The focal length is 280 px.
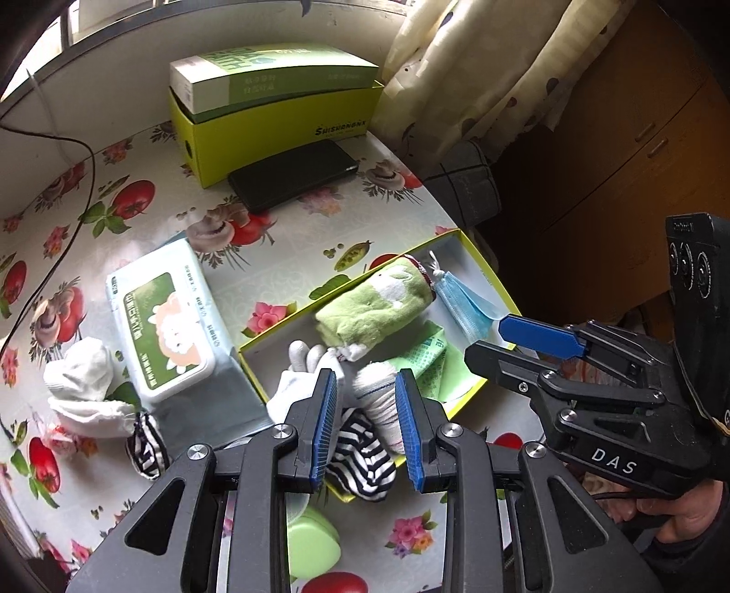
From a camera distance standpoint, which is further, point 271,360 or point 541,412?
point 271,360

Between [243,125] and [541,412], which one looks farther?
[243,125]

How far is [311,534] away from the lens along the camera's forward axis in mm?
147

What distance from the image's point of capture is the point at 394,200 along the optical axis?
1.176 ft

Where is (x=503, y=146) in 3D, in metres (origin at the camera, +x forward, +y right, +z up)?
(0.687, 0.434, 0.494)

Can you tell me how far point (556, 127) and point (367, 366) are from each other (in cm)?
92.2

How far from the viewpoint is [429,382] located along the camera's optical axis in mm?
265

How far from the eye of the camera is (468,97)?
14.22 inches

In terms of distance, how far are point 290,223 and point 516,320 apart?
249mm

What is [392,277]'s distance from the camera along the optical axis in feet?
0.841

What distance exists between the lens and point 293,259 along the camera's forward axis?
0.935 ft

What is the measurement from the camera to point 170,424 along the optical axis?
158 mm

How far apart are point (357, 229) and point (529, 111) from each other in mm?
698

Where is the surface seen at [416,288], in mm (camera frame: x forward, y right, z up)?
(258, 50, 16)

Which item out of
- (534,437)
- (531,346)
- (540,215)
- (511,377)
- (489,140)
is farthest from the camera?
(540,215)

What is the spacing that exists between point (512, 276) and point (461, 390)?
0.876 metres

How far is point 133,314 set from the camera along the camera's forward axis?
0.520 ft

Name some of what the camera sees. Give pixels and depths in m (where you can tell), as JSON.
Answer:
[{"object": "flowered tablecloth", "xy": [292, 278], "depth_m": 0.277}, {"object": "thin black cable", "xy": [93, 176]}, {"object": "closed yellow-green cardboard box", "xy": [273, 122], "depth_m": 0.269}, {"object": "flat black phone", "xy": [294, 175], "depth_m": 0.315}]
